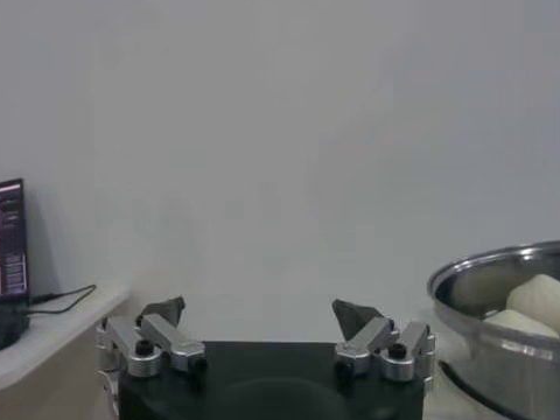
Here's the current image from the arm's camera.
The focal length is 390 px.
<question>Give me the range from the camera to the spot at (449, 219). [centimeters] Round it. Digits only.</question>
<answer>69</answer>
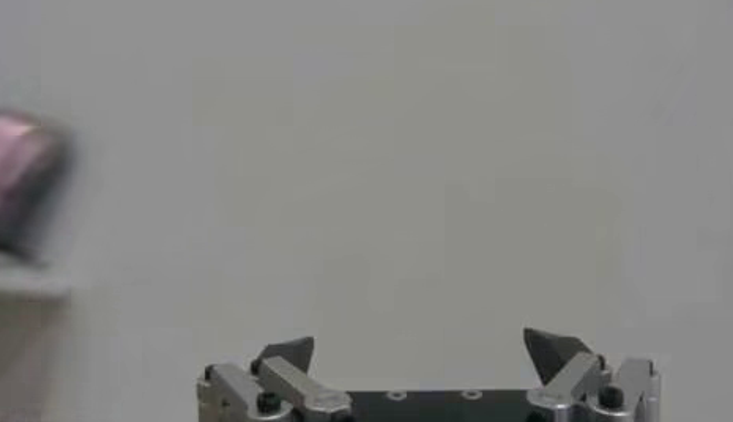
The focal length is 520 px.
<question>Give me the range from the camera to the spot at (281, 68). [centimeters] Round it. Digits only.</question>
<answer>85</answer>
